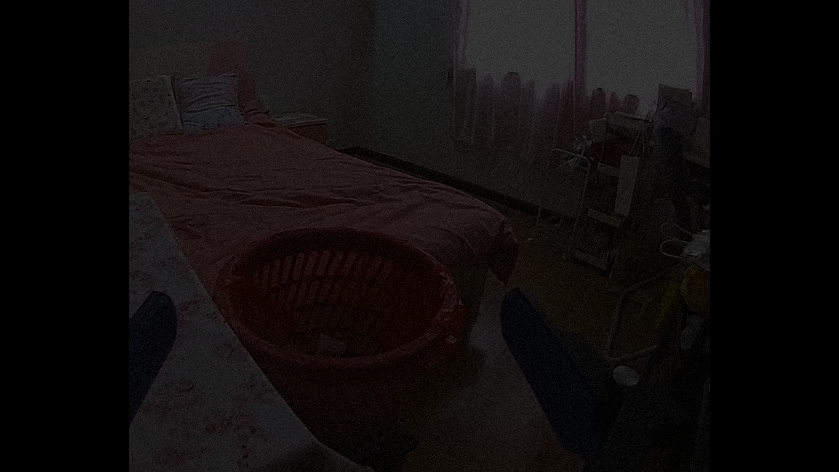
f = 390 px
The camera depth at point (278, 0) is 236 centimeters.
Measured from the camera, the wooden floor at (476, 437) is 106 centimeters away.
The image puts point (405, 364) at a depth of 36 centimeters.
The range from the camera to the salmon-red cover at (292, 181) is 144 centimeters.
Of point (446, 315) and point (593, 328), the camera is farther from point (593, 328).
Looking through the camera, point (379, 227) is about 113 centimeters away.
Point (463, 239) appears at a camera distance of 121 centimeters.
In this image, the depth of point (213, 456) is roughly 21 centimeters.
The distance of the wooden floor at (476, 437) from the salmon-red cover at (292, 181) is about 112 centimeters.
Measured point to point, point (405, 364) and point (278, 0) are 288 centimeters apart.
